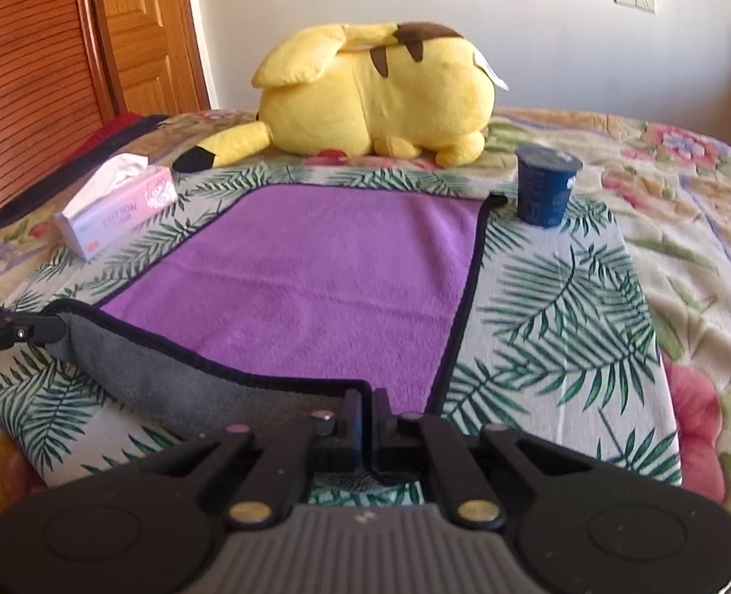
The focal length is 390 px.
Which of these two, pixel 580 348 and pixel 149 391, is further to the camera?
pixel 580 348

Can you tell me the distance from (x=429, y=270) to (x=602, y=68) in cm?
139.7

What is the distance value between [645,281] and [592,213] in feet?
0.331

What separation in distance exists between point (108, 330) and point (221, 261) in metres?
0.138

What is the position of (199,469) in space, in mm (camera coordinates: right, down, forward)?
(-32, 33, 65)

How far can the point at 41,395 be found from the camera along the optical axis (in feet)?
0.708

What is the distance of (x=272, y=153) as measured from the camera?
0.596 m

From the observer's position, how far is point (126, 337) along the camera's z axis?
200mm

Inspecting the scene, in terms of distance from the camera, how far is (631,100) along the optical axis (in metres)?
1.075

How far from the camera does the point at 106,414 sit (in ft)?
0.677

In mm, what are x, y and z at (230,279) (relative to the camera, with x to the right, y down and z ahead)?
(-109, -14, 303)

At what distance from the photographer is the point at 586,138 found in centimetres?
58.7

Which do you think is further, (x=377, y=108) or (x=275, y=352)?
(x=377, y=108)

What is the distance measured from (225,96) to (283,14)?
543 mm

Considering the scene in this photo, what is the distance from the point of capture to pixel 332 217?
1.211 ft

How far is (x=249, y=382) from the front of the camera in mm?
167

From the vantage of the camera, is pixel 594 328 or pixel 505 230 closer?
pixel 594 328

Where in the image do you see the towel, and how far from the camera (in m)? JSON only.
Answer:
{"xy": [322, 277], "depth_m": 0.295}
